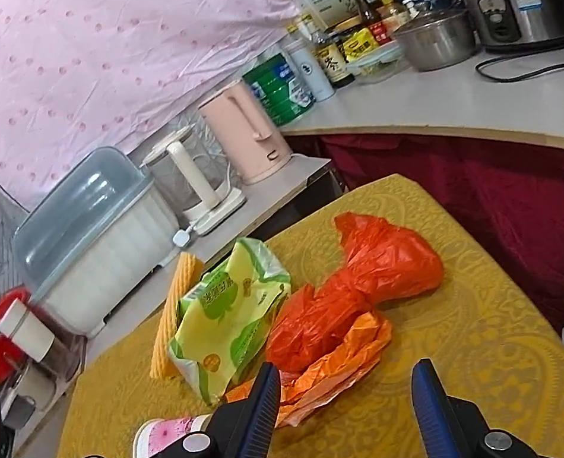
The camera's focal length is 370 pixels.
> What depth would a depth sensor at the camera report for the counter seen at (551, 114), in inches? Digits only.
13.4
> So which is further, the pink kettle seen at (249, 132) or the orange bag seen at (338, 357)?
pink kettle
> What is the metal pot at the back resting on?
A light grey countertop.
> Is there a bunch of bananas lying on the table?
No, there are no bananas.
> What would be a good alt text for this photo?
A robot gripper reaches over a patterned yellow-brown table strewn with crumpled bags in a cluttered kitchen.
